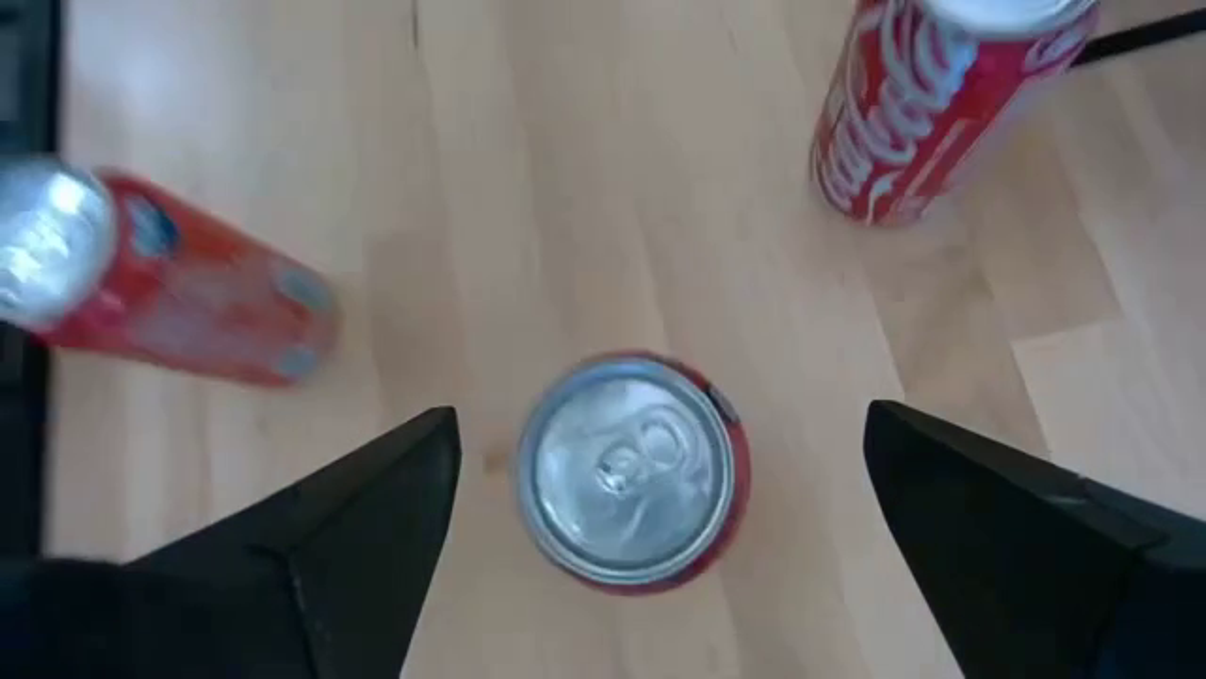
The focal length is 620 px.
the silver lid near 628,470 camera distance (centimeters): 15.0
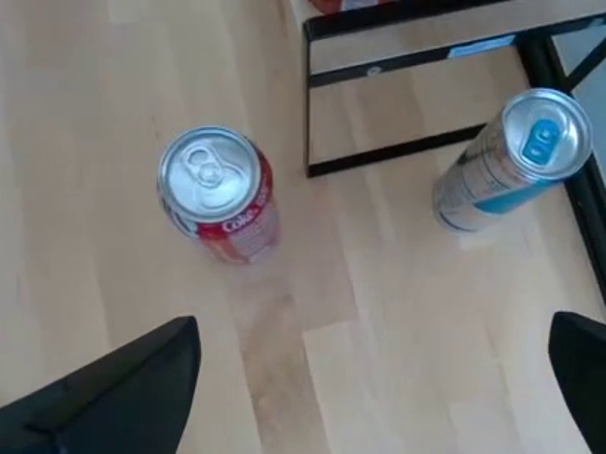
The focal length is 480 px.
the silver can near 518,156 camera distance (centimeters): 25.9
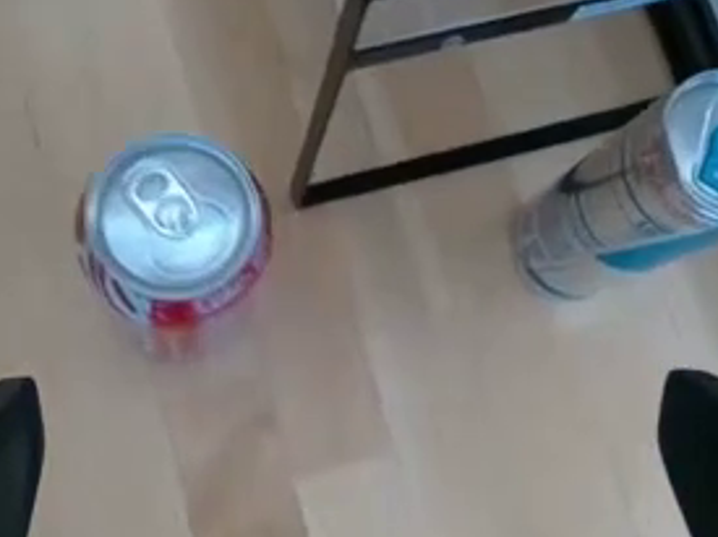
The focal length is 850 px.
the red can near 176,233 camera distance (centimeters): 26.5
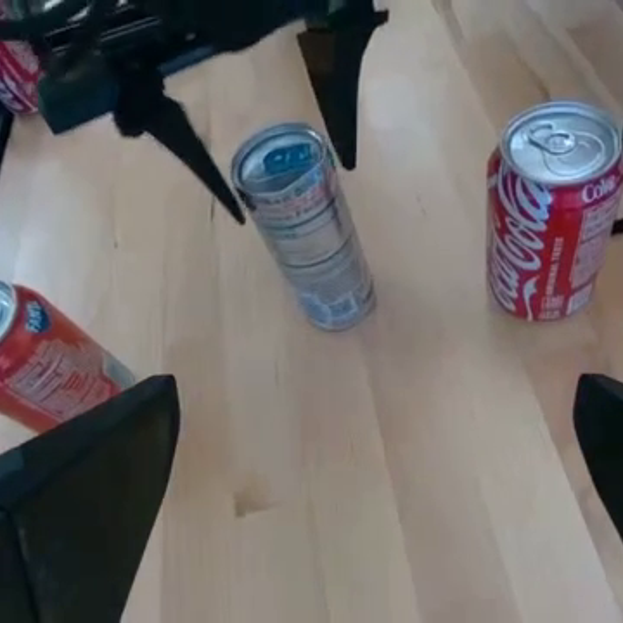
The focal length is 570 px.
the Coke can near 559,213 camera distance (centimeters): 26.1
